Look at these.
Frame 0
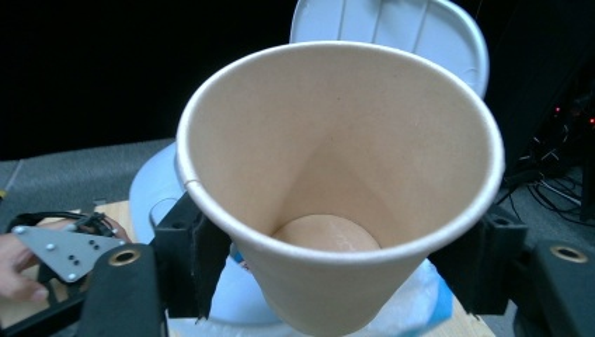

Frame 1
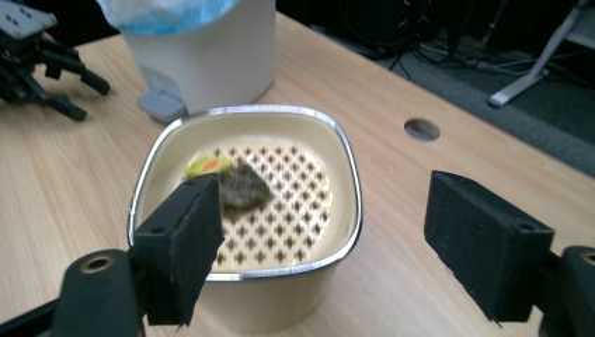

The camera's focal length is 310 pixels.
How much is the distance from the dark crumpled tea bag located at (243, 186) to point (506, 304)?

17.0 cm

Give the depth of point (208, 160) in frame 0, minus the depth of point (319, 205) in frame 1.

-13.9 cm

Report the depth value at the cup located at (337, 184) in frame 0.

15.1 cm

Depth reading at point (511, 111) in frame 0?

137.1 cm

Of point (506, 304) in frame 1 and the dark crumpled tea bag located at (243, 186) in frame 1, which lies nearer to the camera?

point (506, 304) in frame 1

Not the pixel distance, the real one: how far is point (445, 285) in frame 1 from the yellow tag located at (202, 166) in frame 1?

24.4 cm

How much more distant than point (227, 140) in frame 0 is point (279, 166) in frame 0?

4.0 cm

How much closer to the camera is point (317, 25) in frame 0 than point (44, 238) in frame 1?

6.4 cm

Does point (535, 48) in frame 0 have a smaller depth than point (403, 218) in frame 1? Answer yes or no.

no

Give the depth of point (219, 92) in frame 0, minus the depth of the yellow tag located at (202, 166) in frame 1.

-15.2 cm

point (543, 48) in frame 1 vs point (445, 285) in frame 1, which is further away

point (543, 48) in frame 1

